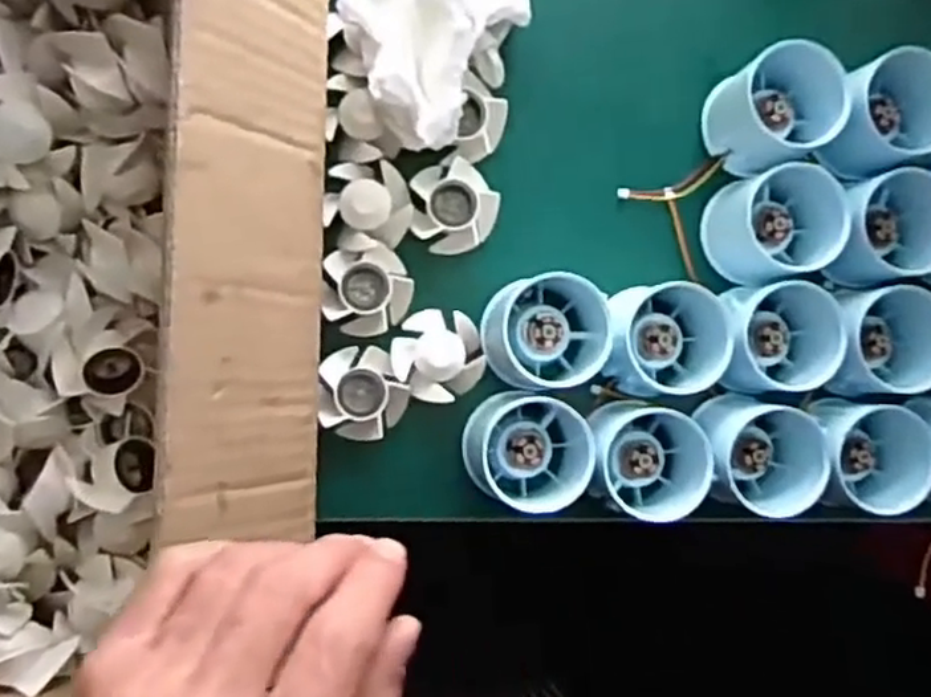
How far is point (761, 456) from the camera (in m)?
0.41
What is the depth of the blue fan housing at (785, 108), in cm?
45.1
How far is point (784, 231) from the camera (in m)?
0.42
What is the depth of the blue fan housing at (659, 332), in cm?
43.3
